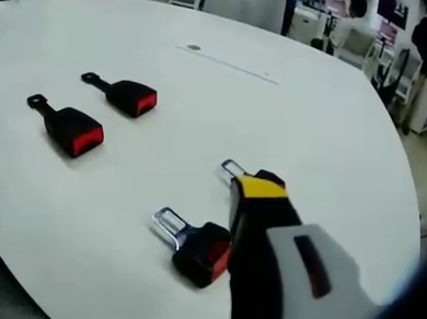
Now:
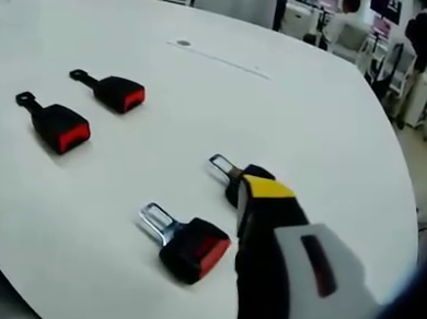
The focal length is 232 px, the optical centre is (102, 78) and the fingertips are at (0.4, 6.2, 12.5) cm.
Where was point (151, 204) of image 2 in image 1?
[165, 209]
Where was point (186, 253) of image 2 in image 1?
[198, 257]
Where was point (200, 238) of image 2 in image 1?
[213, 242]
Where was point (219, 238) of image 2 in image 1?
[228, 242]
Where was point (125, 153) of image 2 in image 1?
[138, 157]
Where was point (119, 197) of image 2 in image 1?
[132, 201]
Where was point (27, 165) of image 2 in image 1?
[40, 168]
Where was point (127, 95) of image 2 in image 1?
[140, 99]
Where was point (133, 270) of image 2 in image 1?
[144, 274]
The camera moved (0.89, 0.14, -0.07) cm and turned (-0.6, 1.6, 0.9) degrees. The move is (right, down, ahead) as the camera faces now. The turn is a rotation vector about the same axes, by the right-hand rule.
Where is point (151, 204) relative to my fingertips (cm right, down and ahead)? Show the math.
Same point in image 1: (165, 209)
Lens distortion: too large to triangulate
Depth ~ 19.1 cm
Right of the camera ~ 4.6 cm
Down from the camera ~ 11.9 cm
Offset = (right, down, depth) - fingertips = (4.6, 11.9, 19.1) - (0.4, 6.2, 12.5) = (4.2, 5.7, 6.6) cm
Is that point where the fingertips would close? no
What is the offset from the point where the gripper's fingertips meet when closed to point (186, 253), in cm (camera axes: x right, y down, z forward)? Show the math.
Same point in image 1: (198, 257)
Lens distortion: too large to triangulate
Depth ~ 12.8 cm
Right of the camera ~ 6.3 cm
Down from the camera ~ 13.1 cm
Offset = (right, down, depth) - fingertips = (6.3, 13.1, 12.8) - (0.4, 6.2, 12.5) = (5.9, 6.9, 0.3) cm
Is that point where the fingertips would close? no
